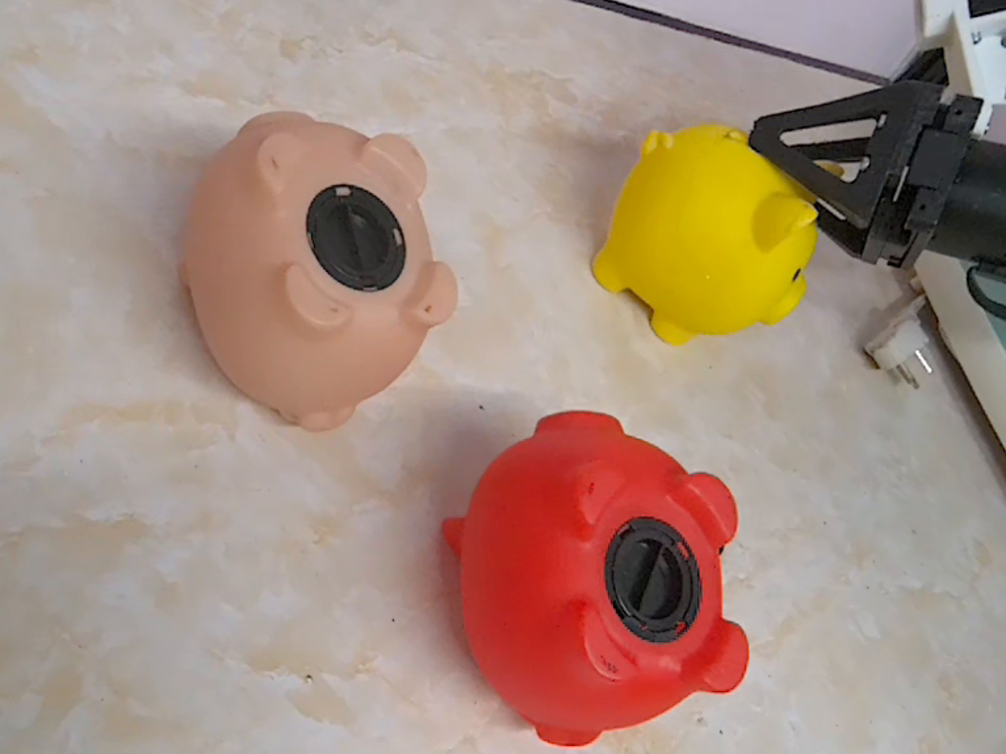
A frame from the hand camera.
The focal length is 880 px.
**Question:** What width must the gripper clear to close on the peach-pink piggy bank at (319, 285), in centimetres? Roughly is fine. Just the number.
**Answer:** 10

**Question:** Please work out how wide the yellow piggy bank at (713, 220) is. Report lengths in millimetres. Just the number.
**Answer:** 110

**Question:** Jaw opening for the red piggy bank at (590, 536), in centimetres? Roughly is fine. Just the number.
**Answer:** 11

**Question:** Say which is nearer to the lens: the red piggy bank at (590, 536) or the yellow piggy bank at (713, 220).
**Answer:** red piggy bank

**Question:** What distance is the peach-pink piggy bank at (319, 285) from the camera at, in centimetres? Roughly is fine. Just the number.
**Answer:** 33

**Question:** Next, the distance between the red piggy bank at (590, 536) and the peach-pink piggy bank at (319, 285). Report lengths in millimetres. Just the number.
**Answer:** 132

